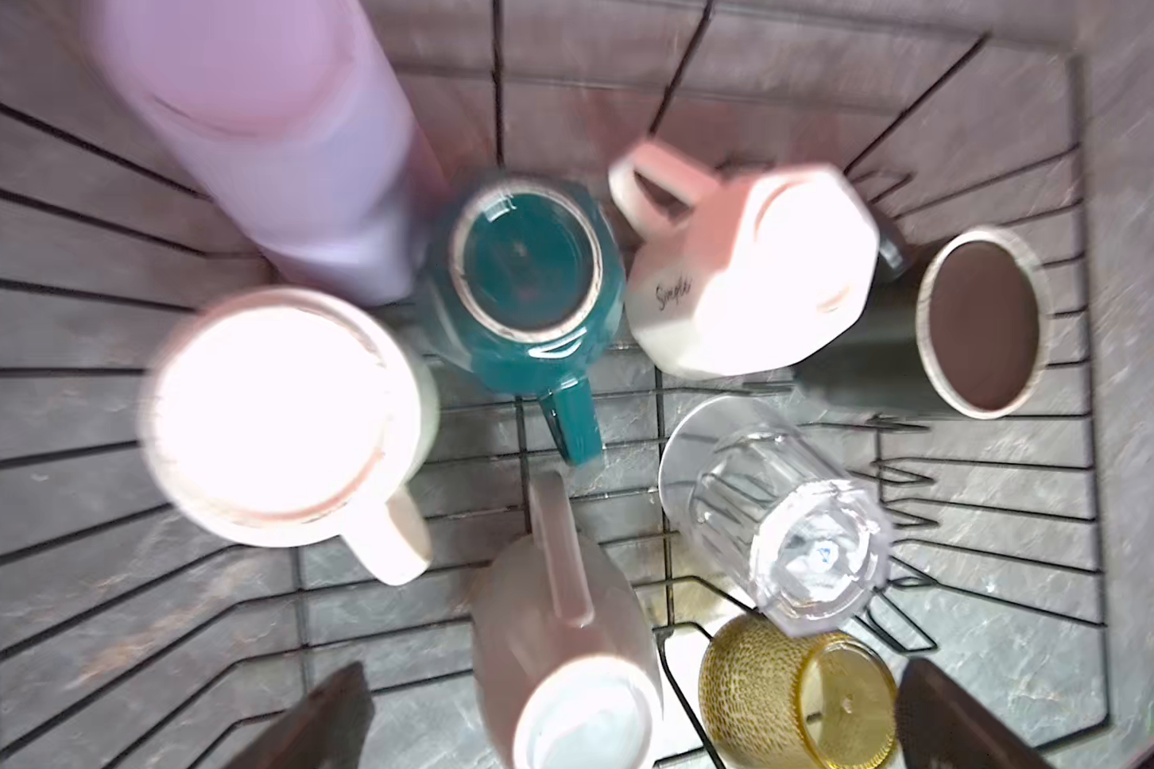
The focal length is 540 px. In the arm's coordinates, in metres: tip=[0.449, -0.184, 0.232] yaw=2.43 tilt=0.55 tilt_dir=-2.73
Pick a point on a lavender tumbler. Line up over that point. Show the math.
Lavender tumbler: at (246, 94)
Spot straight below the gripper: (543, 524)
Offset right in the image: about -0.082 m
Offset up in the image: about 0.122 m
Image right, in the arm's axes = (cos(yaw), sin(yaw)) = (cos(2.43), sin(2.43)) = (-0.757, 0.653)
Image up, in the arm's axes = (-sin(yaw), cos(yaw)) = (-0.653, -0.757)
Move = offset right * image right + offset up * image up = -0.082 * (-0.757, 0.653) + 0.122 * (-0.653, -0.757) = (-0.018, -0.146) m
Target = tip + move = (0.449, -0.184) + (-0.018, -0.146) = (0.431, -0.330) m
Distance to move = sqrt((-0.018)^2 + (-0.146)^2) = 0.147 m
Lined up already (within 0.02 m)? 0.147 >= 0.02, so no
